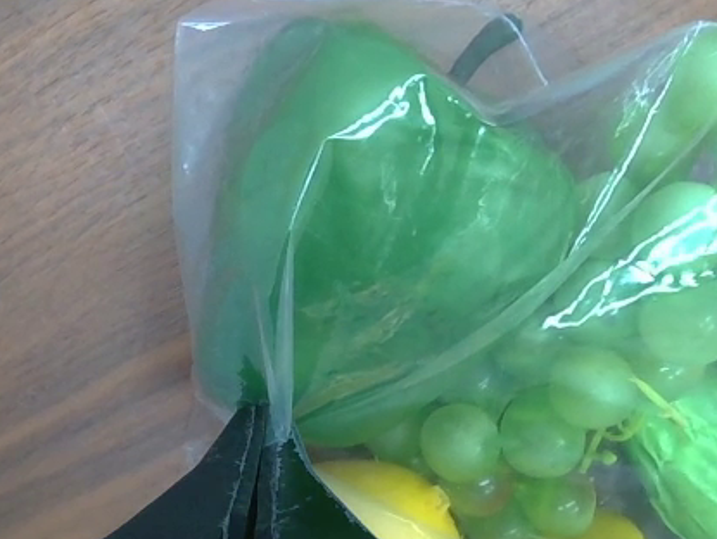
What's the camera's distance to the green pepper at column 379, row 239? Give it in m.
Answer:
0.129m
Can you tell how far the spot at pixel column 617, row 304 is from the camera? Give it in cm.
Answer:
14.3cm
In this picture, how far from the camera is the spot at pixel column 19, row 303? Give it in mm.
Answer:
178mm
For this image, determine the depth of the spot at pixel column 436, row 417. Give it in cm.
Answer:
14.7cm
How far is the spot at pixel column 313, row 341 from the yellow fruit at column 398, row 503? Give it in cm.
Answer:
4.1cm
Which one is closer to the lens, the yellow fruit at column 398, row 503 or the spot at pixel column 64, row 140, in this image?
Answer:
the yellow fruit at column 398, row 503
